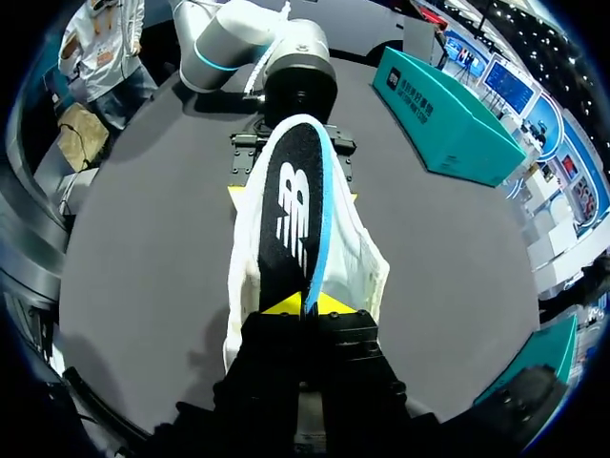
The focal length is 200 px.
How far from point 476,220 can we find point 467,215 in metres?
0.027

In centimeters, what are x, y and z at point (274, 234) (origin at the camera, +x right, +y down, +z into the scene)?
(-2.0, 0.8, 11.2)

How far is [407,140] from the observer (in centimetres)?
35.7

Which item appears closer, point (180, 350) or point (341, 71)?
point (180, 350)

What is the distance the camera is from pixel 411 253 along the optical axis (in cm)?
22.9

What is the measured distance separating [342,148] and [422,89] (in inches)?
11.07

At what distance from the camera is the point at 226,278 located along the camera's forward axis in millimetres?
180

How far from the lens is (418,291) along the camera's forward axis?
205mm

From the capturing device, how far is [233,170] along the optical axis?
0.584 feet

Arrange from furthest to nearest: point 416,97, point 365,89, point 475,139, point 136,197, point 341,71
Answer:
point 341,71
point 365,89
point 416,97
point 475,139
point 136,197

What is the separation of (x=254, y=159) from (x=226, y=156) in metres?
0.095

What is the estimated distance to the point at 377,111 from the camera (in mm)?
399

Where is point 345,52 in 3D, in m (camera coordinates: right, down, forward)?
(0.427, -1.989, 1.772)

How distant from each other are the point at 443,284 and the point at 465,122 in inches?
9.69

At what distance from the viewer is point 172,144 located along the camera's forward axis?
25.3 centimetres

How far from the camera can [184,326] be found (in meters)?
0.146

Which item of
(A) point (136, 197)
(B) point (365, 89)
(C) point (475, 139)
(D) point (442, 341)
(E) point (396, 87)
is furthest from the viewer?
(B) point (365, 89)

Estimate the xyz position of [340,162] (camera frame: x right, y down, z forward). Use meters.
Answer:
(0.032, -0.059, 0.201)

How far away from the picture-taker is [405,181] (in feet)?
0.958

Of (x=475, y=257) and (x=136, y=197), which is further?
(x=475, y=257)

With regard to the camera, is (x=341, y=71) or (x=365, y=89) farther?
(x=341, y=71)

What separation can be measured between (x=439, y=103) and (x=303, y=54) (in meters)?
0.269

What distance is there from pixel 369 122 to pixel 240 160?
29.3 centimetres
